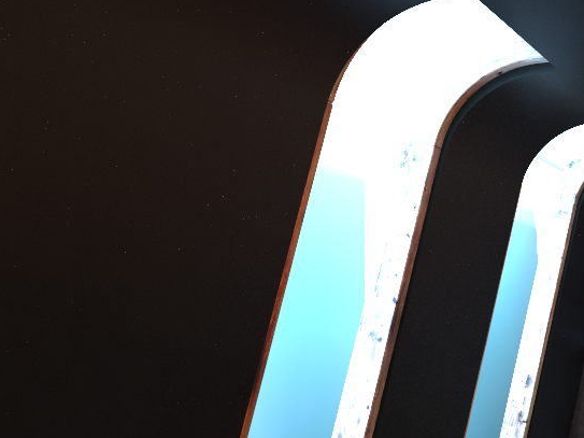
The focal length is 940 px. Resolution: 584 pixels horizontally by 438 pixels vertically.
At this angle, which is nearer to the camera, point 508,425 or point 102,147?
point 102,147

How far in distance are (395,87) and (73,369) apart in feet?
17.5

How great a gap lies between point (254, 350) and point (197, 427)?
398mm

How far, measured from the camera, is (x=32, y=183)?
2.70m

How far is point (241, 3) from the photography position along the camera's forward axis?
325 centimetres

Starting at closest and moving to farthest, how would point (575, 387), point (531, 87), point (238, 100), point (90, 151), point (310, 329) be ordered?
point (90, 151), point (238, 100), point (531, 87), point (310, 329), point (575, 387)

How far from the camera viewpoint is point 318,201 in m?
6.66

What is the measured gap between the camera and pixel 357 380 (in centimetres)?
539

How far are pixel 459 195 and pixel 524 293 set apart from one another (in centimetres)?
569

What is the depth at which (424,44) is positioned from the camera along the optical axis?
21.7 feet

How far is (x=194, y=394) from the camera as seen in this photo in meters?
3.74

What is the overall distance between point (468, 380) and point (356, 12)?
351 cm

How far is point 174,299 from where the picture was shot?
11.4 feet

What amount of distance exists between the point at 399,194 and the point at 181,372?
2.11 metres

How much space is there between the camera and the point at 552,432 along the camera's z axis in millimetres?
9046

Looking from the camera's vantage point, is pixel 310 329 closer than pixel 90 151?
No

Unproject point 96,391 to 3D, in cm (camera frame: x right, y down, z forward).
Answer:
(-64, 54, 322)

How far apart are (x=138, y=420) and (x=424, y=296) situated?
2.48m

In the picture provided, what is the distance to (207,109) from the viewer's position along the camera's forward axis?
10.9ft

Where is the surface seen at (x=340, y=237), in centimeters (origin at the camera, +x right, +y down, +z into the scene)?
(34, 12, 695)

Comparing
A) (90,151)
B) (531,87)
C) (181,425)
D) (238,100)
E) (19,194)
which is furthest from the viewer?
(531,87)

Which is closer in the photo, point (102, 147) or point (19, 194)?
point (19, 194)

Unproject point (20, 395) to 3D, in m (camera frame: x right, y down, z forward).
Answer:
(-0.80, 0.51, 2.91)
